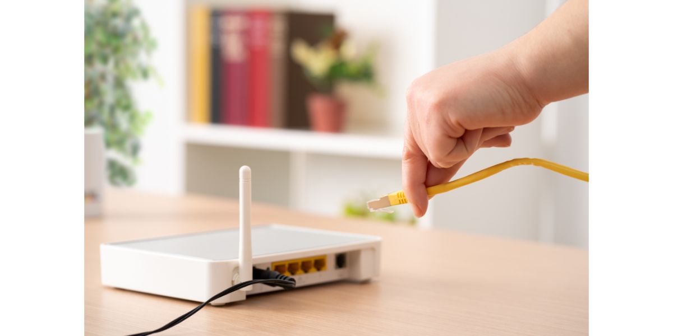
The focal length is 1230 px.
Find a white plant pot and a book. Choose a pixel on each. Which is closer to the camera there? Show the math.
White plant pot: at (93, 171), depth ≈ 162.2 cm
Book: at (198, 64), depth ≈ 234.9 cm
Compare the depths: 162.2 < 234.9
Answer: white plant pot
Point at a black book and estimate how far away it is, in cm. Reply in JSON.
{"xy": [215, 68], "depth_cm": 234.2}
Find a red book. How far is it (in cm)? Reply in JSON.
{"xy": [258, 68], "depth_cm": 232.9}
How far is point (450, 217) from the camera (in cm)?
204.5
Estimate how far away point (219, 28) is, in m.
2.323
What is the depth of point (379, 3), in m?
2.448
